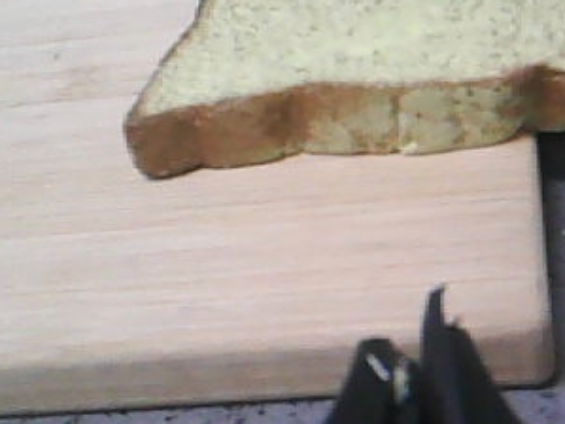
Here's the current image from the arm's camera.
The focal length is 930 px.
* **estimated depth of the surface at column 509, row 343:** 180 mm.
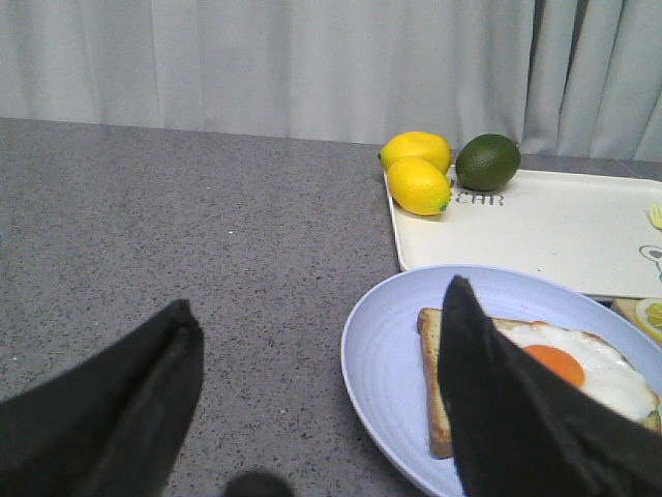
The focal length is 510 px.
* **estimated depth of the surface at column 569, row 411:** 73 mm.
